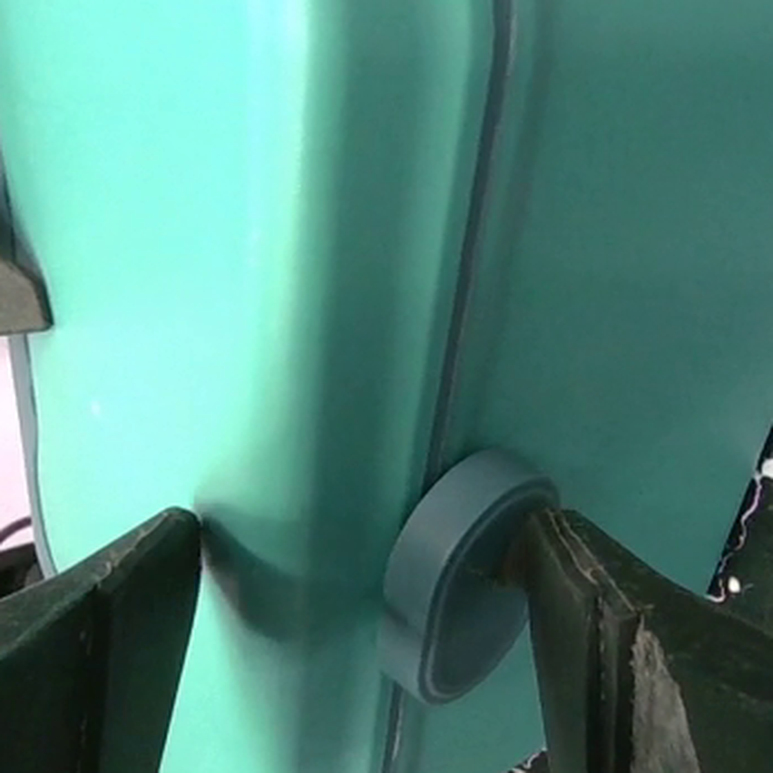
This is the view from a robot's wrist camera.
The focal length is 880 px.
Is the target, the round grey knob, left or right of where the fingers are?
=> Right.
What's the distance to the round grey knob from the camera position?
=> About 141 mm.
